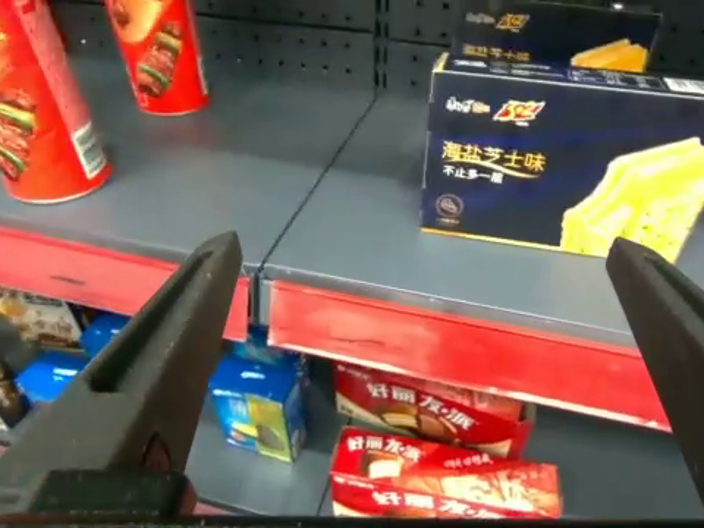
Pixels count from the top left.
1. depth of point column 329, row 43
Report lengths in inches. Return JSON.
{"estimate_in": 19.4}
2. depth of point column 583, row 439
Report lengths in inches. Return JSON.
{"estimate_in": 24.8}
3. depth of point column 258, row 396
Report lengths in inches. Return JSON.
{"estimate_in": 22.7}
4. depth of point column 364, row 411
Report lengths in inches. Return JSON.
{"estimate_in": 26.0}
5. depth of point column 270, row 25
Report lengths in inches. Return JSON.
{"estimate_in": 19.6}
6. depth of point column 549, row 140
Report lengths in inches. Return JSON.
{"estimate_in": 10.6}
